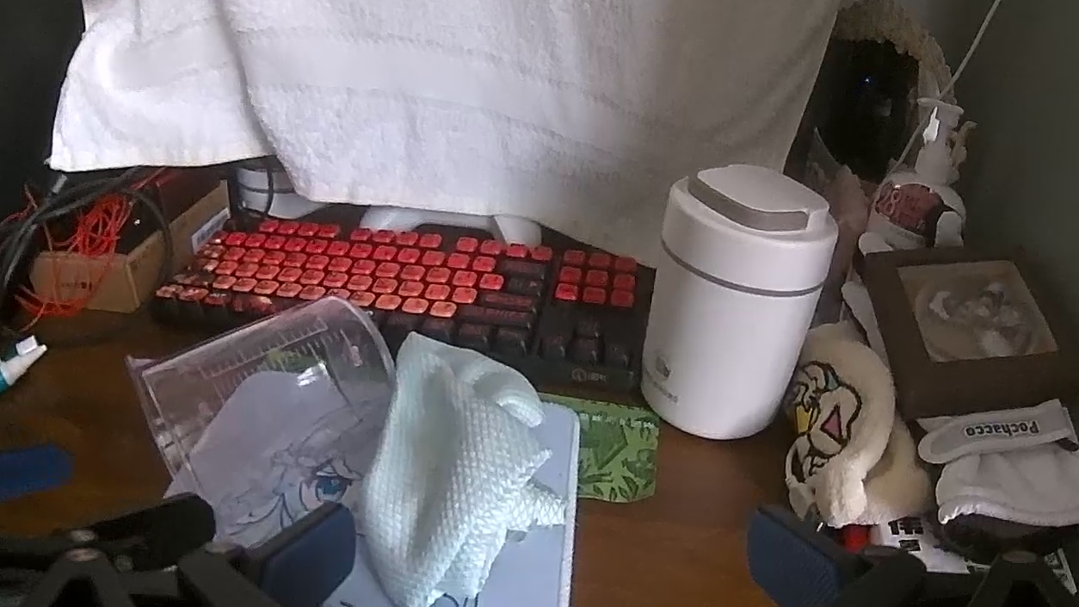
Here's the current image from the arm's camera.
(1) Does the towel seen at (450, 486) measure less than 6 inches from side to side?
Solution: Yes
(2) Need depth of the container seen at (746, 234) from the camera. I need it in inches. Answer in a sentence.
Solution: The container seen at (746, 234) sits 11.2 inches from the camera.
(3) What's the container seen at (746, 234)'s width? I need it in inches. Answer in a sentence.
Solution: A gripper closing on the container seen at (746, 234) needs an opening of about 3.3 inches.
(4) Of the two, the keyboard seen at (559, 312) and the towel seen at (450, 486), which one is farther back? Answer in a sentence.
Solution: Between the keyboard seen at (559, 312) and the towel seen at (450, 486), the greater distance from the camera belongs to the keyboard.
(5) The container seen at (746, 234) length? I need it in inches. Answer in a sentence.
Solution: In the real world, the longest dimension of the container seen at (746, 234) is about 6.0 inches.
(6) What distance separates the container seen at (746, 234) from the towel seen at (450, 486)? I need it in inches. Answer in a sentence.
Solution: The vector from the container seen at (746, 234) to the towel seen at (450, 486) has a length of 6.8 inches.
